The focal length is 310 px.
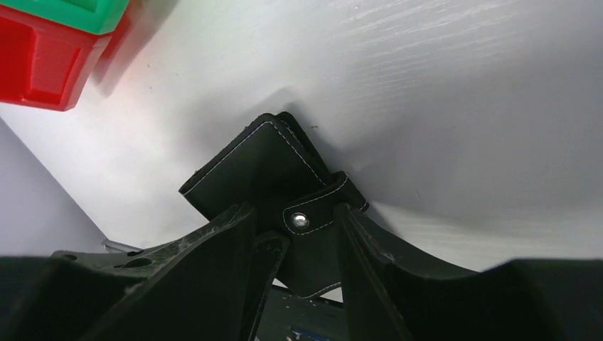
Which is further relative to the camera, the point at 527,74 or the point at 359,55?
the point at 359,55

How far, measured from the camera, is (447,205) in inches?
5.23

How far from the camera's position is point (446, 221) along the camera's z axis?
138 mm

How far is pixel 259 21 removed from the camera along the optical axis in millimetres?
130

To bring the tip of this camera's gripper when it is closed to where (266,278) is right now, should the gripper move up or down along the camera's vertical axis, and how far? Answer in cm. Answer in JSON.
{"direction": "down", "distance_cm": 4.1}

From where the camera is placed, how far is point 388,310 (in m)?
0.063

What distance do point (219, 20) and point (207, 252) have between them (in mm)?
109

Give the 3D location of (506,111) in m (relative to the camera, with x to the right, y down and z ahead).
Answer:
(0.068, -0.019, 0.100)

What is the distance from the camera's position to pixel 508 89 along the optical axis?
96 millimetres

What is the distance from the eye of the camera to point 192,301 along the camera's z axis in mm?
63

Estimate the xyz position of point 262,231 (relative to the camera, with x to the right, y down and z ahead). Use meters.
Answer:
(-0.020, 0.034, 0.169)

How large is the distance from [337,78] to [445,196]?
68 millimetres

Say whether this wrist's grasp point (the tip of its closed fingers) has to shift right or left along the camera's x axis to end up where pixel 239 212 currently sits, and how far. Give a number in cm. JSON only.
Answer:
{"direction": "left", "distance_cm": 2.1}

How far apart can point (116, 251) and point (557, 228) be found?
64.2 centimetres

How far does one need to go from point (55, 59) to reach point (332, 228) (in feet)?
0.576

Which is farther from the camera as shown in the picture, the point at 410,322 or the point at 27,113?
the point at 27,113

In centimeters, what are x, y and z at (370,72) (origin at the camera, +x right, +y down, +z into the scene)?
(2.7, -3.7, 11.7)

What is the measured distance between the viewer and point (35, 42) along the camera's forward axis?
15.3 cm

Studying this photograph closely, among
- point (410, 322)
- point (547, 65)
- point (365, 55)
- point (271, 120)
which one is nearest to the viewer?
point (410, 322)

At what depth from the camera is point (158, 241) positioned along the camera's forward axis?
1.328ft

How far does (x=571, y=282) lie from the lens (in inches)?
1.26

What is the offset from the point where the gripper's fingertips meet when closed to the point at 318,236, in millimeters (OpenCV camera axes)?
(13, 17, 11)

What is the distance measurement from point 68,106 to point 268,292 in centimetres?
19.4

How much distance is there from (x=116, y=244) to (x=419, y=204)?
0.580 m

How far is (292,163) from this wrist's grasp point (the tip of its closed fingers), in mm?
22

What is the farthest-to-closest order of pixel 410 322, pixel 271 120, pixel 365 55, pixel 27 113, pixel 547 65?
pixel 27 113 > pixel 271 120 > pixel 365 55 > pixel 547 65 > pixel 410 322
